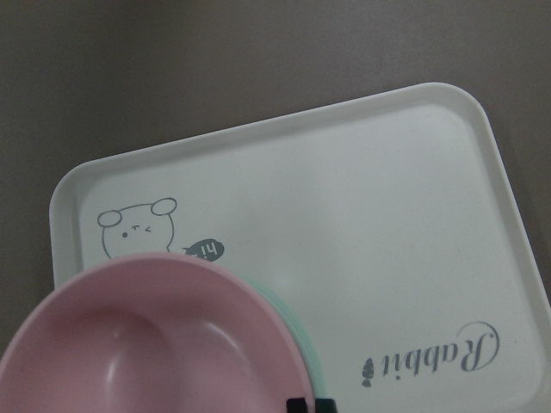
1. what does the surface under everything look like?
plain, dark grey-brown
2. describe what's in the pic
A pink bowl and a mint green item beneath it sit over part of a white tray printed with a cartoon animal, a "hi" speech bubble and the word "Rabbit", seen upside down.
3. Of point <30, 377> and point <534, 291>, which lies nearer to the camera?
point <30, 377>
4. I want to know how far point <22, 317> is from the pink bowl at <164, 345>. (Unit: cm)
14 cm
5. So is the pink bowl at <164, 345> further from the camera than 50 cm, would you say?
no
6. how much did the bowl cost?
can't tell from the photo
